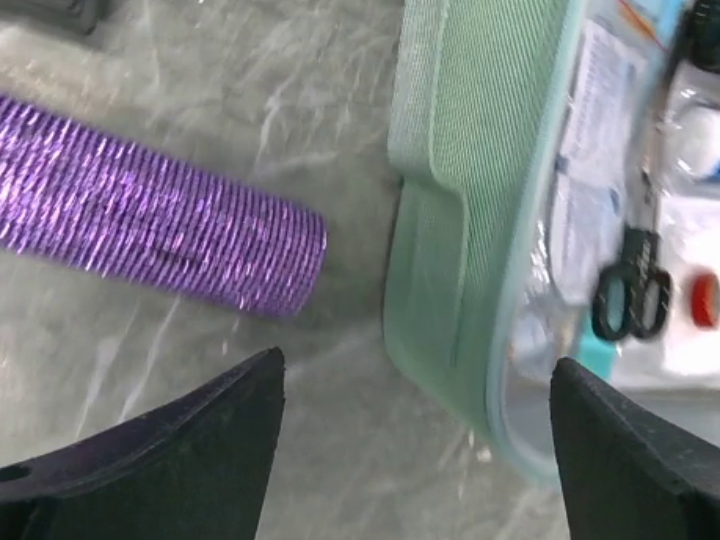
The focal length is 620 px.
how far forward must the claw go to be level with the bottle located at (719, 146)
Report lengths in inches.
Looks like 5.1 inches.
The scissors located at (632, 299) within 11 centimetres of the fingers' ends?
nope
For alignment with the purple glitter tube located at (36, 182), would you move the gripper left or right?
Left, I think.
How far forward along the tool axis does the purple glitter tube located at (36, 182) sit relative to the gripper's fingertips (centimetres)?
3.6 centimetres ahead.
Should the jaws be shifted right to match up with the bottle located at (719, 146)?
yep
